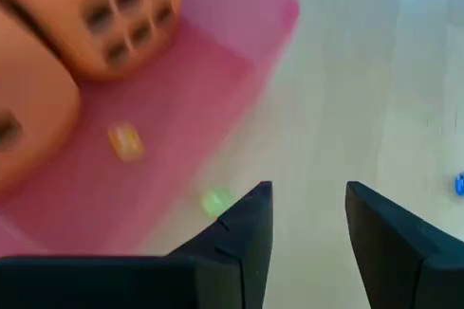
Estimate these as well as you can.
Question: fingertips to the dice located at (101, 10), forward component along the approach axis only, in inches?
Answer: ~2.9 inches.

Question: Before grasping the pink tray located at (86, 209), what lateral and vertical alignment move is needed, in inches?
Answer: Left 5.2 inches, down 2.0 inches.

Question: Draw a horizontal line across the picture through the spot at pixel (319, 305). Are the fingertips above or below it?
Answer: Above.

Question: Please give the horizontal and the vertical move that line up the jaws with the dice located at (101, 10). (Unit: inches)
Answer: Left 4.0 inches, up 2.6 inches.

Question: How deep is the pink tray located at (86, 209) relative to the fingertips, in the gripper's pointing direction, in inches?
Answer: ~2.8 inches.

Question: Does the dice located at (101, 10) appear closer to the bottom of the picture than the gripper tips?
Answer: No.

